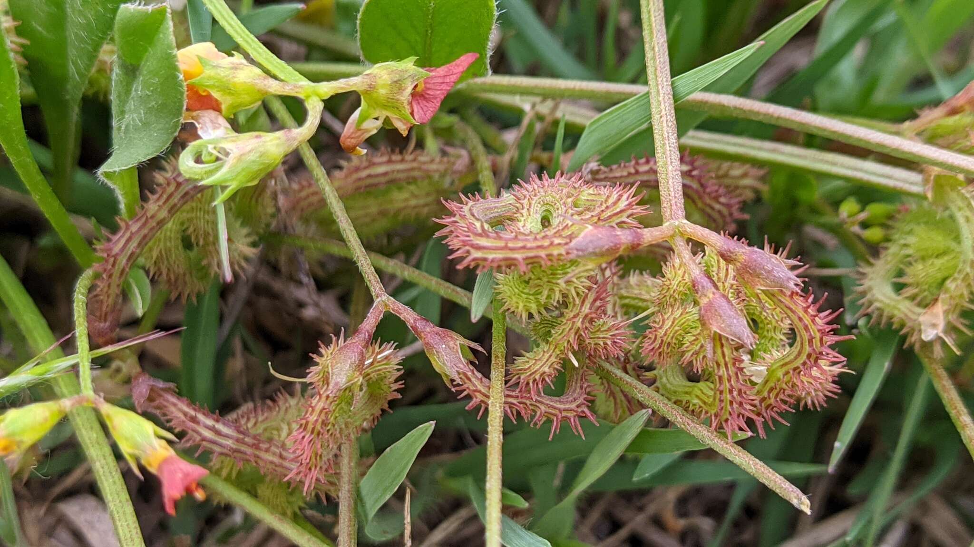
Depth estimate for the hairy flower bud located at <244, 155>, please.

7.7 cm

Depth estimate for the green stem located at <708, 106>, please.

9.9 cm

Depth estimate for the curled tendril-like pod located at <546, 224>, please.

8.2 cm

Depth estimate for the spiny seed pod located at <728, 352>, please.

7.6 cm

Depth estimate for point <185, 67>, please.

8.3 cm

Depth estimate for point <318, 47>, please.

12.1 cm

